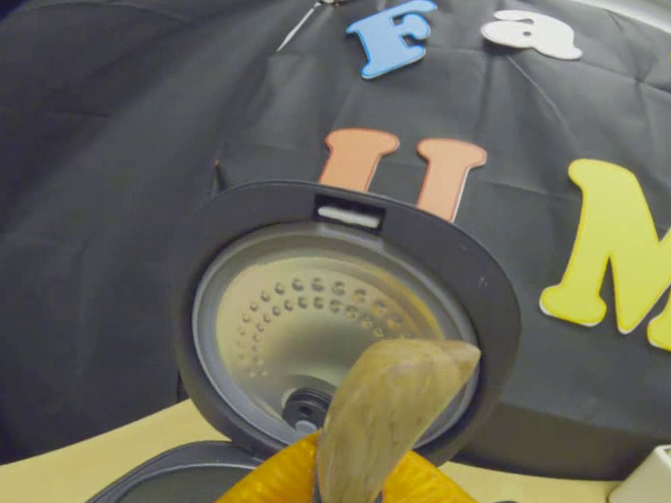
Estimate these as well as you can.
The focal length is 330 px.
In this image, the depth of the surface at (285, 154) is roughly 71.5 centimeters.
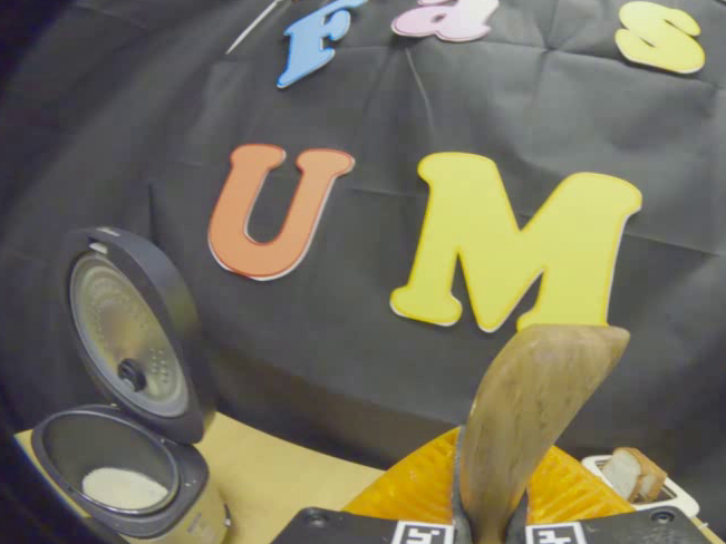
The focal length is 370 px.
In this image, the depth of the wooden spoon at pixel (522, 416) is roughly 7.2 centimeters.
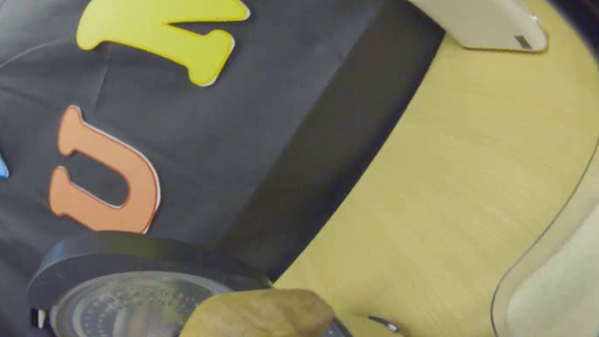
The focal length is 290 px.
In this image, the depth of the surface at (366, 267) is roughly 45.2 centimeters.
